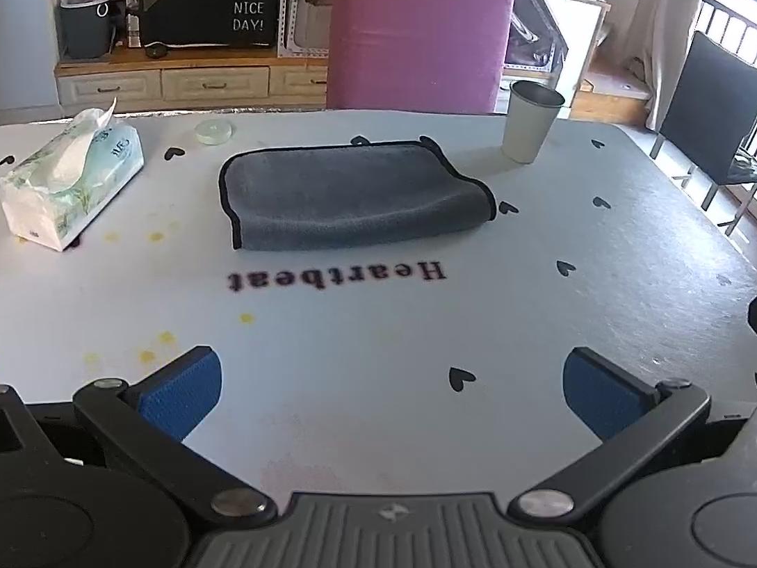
Input: Which way should the wrist shift in the image, right or left, to go from hovering above the cup to hovering above the tissue pack?
Output: Left.
Input: If I put my fingers on the left side of the tissue pack, from the camera's view, are they between the tissue pack and the cup?
Output: No.
Input: If the tissue pack were put where the cup is and the cup where the tissue pack is, would the cup be moving toward the camera?
Output: Yes.
Input: Compared with the tissue pack, does the cup need the focus ring turned more toward minimum focus?
Output: No.
